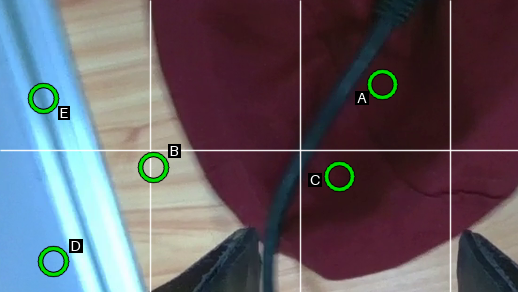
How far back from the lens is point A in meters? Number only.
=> 0.226
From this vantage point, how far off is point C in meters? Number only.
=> 0.253
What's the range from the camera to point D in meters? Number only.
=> 0.327
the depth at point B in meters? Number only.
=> 0.302
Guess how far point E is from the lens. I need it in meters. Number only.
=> 0.303
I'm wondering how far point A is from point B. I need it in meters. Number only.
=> 0.127
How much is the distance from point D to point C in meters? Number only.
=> 0.161
